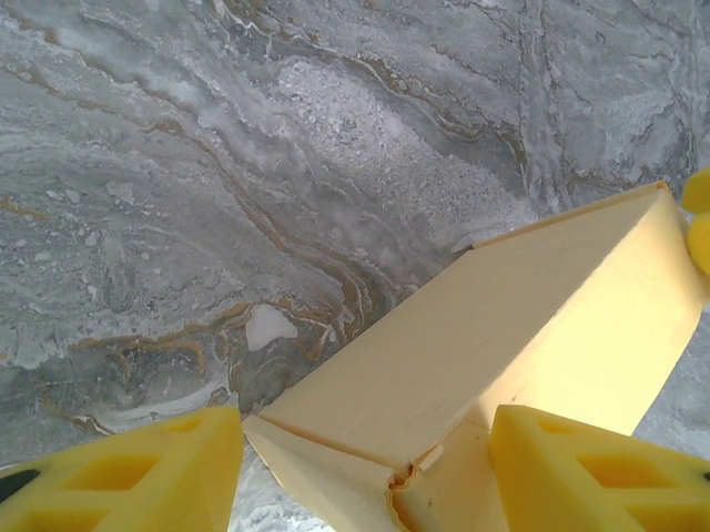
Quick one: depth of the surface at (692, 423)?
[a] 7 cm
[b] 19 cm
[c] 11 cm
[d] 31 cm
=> [d]
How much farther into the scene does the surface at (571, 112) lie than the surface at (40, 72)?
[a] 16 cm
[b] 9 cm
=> [a]
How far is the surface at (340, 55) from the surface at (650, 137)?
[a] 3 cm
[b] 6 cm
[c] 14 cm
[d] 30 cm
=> [d]
